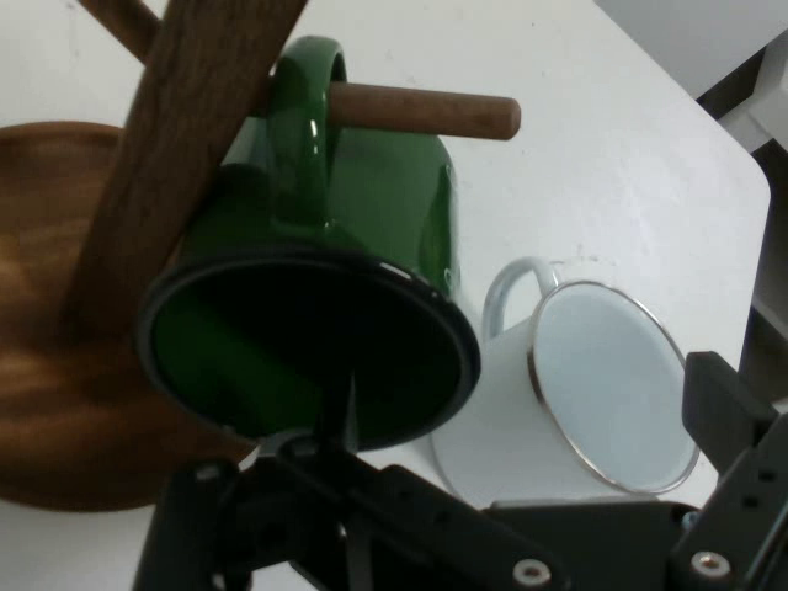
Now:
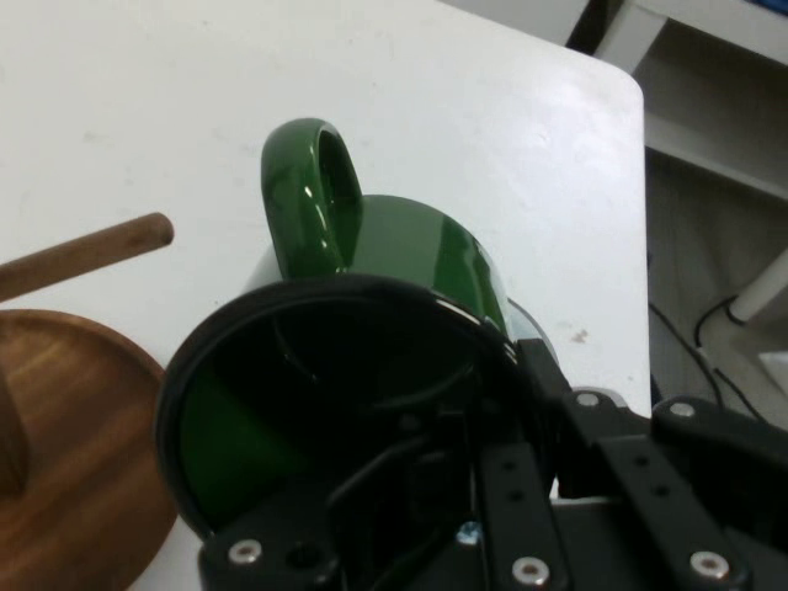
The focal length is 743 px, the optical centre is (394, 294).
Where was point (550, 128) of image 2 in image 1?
[687, 190]
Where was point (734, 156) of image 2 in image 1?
[764, 291]
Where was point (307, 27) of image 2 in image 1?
out of view
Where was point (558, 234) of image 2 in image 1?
[671, 294]
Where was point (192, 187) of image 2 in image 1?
hidden
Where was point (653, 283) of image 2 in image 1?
hidden
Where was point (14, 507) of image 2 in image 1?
[106, 347]
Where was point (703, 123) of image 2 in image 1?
hidden
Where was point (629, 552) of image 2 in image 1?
on the gripper
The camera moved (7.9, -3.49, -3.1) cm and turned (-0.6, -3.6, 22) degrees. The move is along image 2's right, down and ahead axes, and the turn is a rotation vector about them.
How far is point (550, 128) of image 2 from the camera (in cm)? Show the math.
Same point in image 1: (687, 190)
Lens distortion: small
Corrected for the turn = (687, 190) rotated by (0.6, 3.6, -22) degrees = (678, 65)
Shift in x = 678 − 550 = 128 px
Pixels from centre = 678 − 394 = 284 px
Depth = (focal length × move right − pixels from centre × move ahead) / shift = (743 × 7.9 − 284 × (-3.1)) / 128 = (5869.7 − (-880.4)) / 128 = 6750.1 / 128 = 52.7 cm
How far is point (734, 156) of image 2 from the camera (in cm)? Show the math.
Same point in image 1: (764, 291)
Lens distortion: small
Corrected for the turn = (764, 291) rotated by (0.6, 3.6, -22) degrees = (793, 131)
Shift in x = 793 − 734 = 59 px
Pixels from centre = 793 − 394 = 399 px
Depth = (focal length × move right − pixels from centre × move ahead) / shift = (743 × 7.9 − 399 × (-3.1)) / 59 = (5869.7 − (-1236.9)) / 59 = 7106.6 / 59 = 120.5 cm
